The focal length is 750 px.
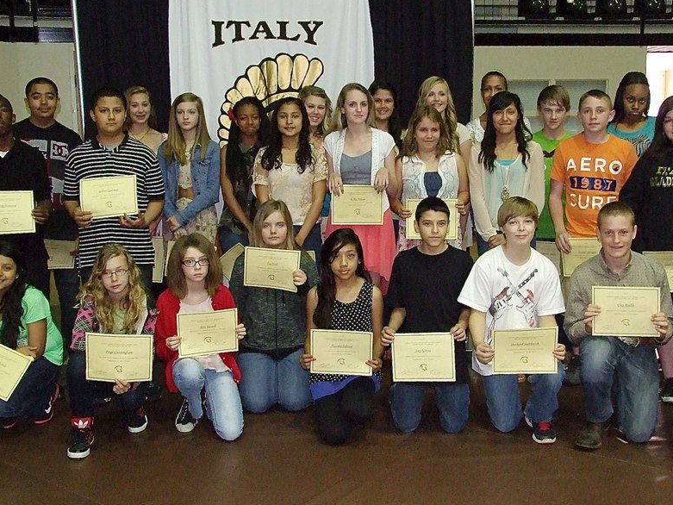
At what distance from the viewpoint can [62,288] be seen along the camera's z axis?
4497 millimetres

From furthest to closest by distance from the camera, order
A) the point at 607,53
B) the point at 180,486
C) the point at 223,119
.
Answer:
the point at 607,53 → the point at 223,119 → the point at 180,486

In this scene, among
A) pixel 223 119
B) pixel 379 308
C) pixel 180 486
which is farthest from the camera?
pixel 223 119

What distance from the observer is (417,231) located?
3693 mm

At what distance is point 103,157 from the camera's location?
4137 millimetres

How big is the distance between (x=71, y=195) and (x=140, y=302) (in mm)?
949

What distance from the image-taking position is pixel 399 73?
5507 millimetres

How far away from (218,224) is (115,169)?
2.25 feet

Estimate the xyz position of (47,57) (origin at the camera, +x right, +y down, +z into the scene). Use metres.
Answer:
(-3.05, -2.07, 8.02)

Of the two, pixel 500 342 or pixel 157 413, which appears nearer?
pixel 500 342

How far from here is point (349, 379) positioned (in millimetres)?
3654

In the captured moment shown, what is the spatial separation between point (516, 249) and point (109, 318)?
6.40ft

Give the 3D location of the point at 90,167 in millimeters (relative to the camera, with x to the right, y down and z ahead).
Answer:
(-1339, -463, 4128)

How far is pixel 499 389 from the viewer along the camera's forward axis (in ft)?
11.4

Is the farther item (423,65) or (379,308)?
(423,65)

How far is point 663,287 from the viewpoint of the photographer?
11.0 ft

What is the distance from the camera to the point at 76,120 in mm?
8183

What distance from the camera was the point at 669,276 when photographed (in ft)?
11.8

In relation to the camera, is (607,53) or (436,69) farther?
(607,53)

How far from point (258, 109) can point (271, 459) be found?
2140 millimetres

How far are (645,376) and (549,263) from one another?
67cm

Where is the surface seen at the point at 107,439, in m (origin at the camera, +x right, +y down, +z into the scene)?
(-1.08, 0.88, 3.58)

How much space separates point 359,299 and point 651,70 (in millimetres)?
10256
